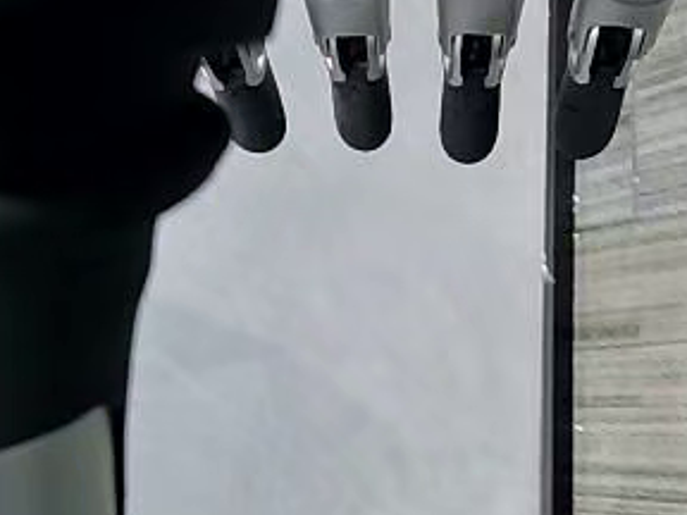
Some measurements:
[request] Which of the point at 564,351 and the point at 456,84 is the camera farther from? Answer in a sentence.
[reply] Of the point at 564,351 and the point at 456,84, the one sitting further away is the point at 564,351.
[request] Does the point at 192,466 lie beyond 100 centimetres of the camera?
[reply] no
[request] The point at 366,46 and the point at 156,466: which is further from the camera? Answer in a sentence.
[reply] For the point at 366,46 versus the point at 156,466, the deeper object is the point at 156,466.
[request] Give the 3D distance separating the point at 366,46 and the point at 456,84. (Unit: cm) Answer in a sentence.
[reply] The 3D distance between the point at 366,46 and the point at 456,84 comes to 2 centimetres.
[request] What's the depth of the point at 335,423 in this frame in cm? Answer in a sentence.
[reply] The point at 335,423 is at a depth of 53 centimetres.
